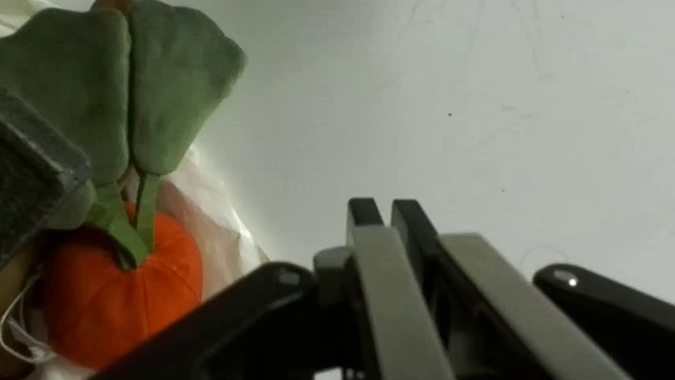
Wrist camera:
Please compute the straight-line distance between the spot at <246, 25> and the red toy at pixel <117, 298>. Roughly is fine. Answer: About 154 mm
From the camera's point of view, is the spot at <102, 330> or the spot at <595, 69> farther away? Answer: The spot at <595, 69>
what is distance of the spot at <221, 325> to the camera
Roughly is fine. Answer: About 99 mm
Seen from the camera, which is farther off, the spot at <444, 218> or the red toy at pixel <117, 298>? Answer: The spot at <444, 218>
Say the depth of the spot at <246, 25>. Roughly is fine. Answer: About 307 mm
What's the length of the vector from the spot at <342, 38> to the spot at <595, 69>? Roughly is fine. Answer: About 128 mm
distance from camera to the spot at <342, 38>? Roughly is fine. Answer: About 307 mm
